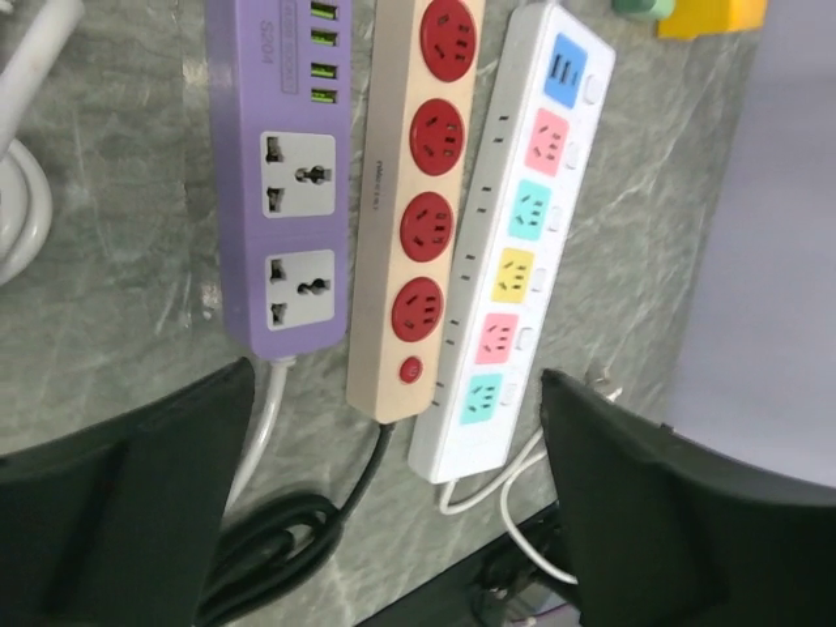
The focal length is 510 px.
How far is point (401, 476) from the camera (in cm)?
35.9
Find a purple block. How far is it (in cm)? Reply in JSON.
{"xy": [263, 46], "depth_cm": 18.7}
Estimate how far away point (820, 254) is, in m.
0.55
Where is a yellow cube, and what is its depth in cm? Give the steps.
Position in the image: (695, 18)
Edges: (666, 19), (763, 19)
Size in pixels = 763 - 666 = 97 px
Actual size ≈ 7.0 cm
Distance = focal length · actual size / size in pixels = 510 · 7.0 / 97 = 36.8 cm
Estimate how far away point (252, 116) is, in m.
0.19
